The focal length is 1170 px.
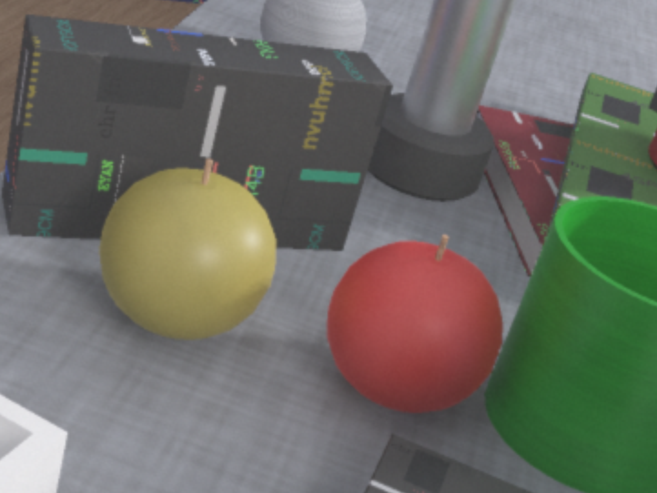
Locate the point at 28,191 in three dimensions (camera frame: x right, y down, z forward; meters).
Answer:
(-0.128, -0.023, 0.495)

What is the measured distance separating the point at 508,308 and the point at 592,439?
4.94 inches

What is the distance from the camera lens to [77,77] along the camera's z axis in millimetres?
474

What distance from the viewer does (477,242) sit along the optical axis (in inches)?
24.07

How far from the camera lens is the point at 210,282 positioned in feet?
1.433

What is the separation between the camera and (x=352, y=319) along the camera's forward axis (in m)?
0.442

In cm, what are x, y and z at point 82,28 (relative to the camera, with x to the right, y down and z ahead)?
(-10.4, -9.2, 49.0)

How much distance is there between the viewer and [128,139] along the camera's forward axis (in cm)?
49.7

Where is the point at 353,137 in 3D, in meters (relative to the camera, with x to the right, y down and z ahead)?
(0.011, -0.050, 0.533)

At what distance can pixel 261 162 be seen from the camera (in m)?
0.524

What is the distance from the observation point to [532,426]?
457 millimetres

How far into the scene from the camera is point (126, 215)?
444 millimetres

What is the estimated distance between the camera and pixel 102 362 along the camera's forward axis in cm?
44.7
